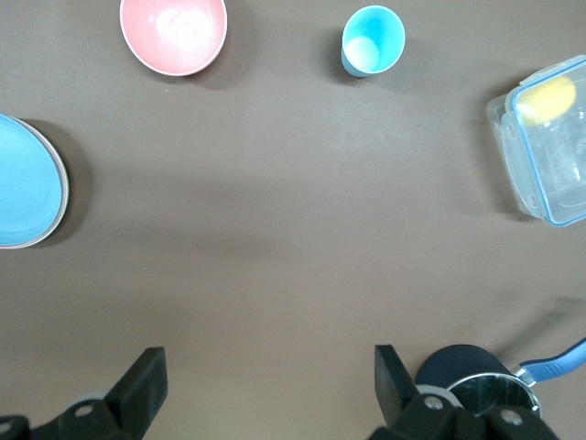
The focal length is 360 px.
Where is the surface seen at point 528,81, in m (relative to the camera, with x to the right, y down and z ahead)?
(0.308, -0.185, 0.462)

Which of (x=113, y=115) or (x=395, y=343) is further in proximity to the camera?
(x=395, y=343)

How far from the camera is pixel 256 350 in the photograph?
1.972 ft

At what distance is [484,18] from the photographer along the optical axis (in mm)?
498

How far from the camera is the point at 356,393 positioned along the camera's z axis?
620mm

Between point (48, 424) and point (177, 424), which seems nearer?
point (48, 424)

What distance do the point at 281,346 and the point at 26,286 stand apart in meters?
0.432

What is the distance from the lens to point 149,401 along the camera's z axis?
13.1 cm

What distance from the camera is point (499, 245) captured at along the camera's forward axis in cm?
56.7

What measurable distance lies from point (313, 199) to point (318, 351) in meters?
0.261

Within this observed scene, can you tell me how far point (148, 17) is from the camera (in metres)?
0.476

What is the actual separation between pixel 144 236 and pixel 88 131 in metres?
0.176

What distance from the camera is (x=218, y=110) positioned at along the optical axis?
522mm

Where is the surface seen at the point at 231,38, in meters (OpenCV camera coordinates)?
(-0.091, -0.260, 0.502)

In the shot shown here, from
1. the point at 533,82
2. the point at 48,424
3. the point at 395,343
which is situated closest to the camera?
the point at 48,424

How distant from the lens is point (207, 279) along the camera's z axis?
57.5 cm

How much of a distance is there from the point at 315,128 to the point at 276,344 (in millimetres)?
358

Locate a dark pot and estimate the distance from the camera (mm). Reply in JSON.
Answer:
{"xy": [472, 376], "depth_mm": 521}

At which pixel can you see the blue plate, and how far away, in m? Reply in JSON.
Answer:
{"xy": [23, 183], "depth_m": 0.525}
